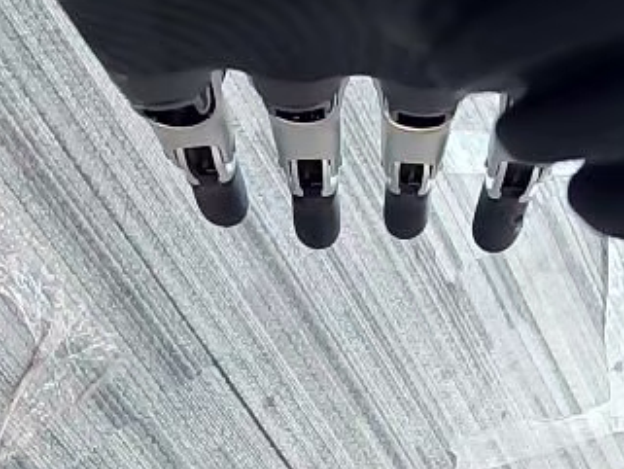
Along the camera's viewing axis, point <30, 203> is 593 mm out.
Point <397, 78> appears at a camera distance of 111 mm.
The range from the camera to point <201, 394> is 625 mm.
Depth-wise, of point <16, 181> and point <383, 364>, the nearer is point <16, 181>.
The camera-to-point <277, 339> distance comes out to 648 mm.
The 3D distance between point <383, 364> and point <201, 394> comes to 204 mm.
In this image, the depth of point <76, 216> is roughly 603 mm.
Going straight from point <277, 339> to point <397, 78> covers 558 mm.
